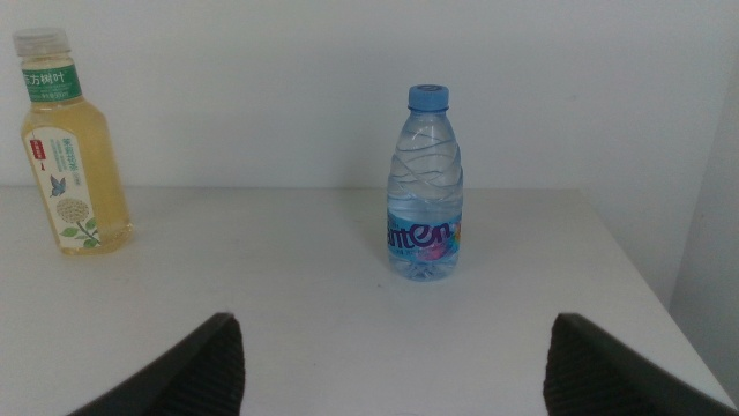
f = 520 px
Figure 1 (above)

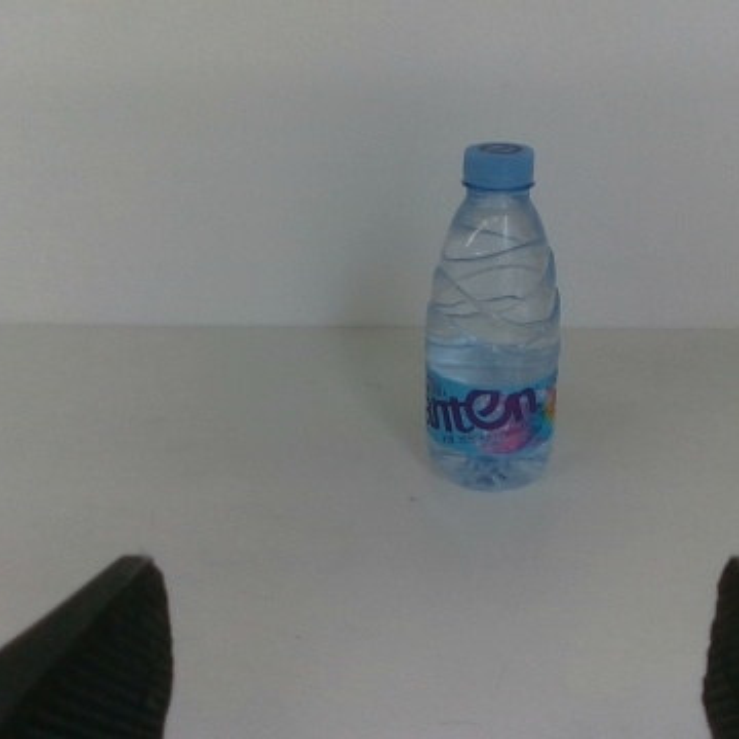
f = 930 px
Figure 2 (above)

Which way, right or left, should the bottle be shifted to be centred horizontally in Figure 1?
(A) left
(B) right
B

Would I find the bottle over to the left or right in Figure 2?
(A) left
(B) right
B

